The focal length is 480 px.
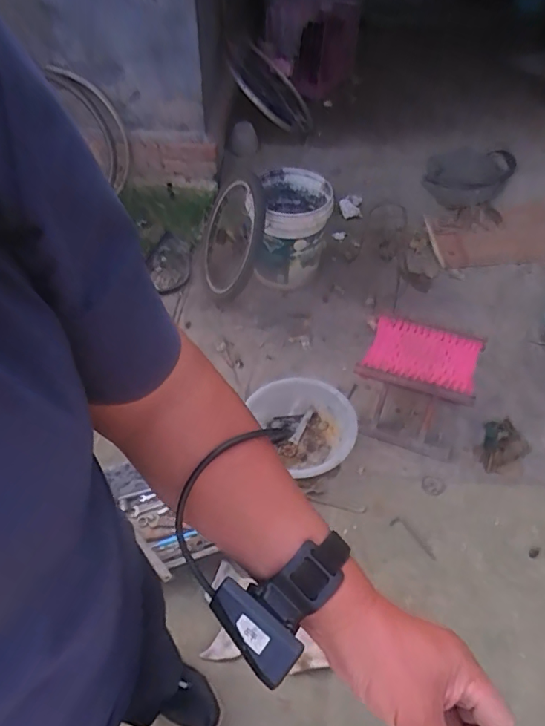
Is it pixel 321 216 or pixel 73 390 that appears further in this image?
pixel 321 216

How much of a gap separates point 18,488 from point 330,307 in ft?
5.68

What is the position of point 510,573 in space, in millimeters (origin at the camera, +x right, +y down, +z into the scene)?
(606, 536, 1234)

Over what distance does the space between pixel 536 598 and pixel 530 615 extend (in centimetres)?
4.6

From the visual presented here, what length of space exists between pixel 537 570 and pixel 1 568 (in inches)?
52.66

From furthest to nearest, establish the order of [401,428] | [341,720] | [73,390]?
[401,428]
[341,720]
[73,390]

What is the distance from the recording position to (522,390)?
5.119 feet

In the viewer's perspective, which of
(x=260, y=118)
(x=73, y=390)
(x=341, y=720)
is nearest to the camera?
(x=73, y=390)

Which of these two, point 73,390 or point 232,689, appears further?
point 232,689

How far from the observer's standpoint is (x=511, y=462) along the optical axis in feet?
4.55

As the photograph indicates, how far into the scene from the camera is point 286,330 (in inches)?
72.05

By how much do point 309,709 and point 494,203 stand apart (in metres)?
1.81

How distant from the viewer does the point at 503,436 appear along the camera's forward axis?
1.45 meters

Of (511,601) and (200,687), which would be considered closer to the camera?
(200,687)

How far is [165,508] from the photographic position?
1.35 metres

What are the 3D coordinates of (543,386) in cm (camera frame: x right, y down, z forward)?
(87.0, 7.5, 155.3)

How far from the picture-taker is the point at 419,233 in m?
1.93

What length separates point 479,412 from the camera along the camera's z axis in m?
1.60

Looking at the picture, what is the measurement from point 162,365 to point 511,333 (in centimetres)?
167.3

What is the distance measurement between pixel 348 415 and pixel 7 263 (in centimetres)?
134.2

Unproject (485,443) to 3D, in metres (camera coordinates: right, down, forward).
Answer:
(0.609, 0.231, 1.387)

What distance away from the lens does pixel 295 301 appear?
1.91 m

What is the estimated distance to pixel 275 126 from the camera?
228.6 centimetres
